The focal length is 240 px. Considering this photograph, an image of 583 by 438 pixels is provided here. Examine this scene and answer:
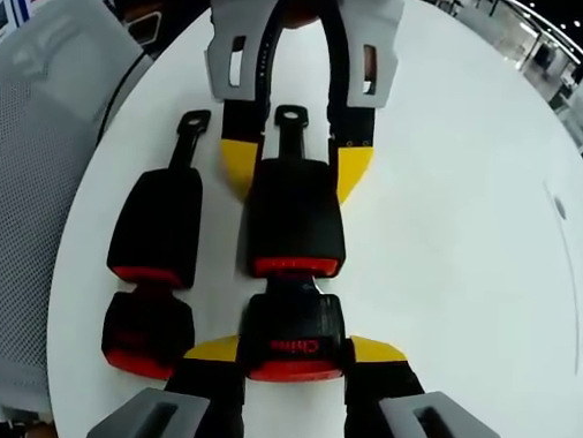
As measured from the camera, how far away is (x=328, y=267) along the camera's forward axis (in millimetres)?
135

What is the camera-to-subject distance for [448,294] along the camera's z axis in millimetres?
157

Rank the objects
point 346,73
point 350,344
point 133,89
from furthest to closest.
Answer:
point 133,89 → point 346,73 → point 350,344

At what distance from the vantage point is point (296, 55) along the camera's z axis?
281 millimetres

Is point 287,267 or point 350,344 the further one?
point 287,267

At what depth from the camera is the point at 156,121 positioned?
0.209 meters

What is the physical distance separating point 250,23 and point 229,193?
0.118 meters

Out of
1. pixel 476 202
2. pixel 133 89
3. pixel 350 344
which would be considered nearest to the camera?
pixel 350 344

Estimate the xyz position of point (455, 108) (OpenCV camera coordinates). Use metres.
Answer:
(0.242, -0.161, 0.272)

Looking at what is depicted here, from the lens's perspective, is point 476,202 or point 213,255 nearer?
point 213,255

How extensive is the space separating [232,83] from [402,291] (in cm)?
17.5

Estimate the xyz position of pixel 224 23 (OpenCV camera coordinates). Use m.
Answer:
(-0.035, -0.102, 0.094)

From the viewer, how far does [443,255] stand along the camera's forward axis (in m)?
0.171

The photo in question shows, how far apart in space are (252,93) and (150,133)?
0.144 metres

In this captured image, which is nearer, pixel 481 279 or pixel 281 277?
pixel 281 277

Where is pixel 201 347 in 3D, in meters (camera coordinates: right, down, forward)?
(-0.038, 0.054, 0.088)

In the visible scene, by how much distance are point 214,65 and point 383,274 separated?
0.557 feet

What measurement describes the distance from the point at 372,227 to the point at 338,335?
0.300 ft

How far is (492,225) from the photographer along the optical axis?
19.0 centimetres

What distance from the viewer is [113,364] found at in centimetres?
9.6

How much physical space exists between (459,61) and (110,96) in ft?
2.227

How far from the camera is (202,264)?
0.152 meters

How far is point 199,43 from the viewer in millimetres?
295
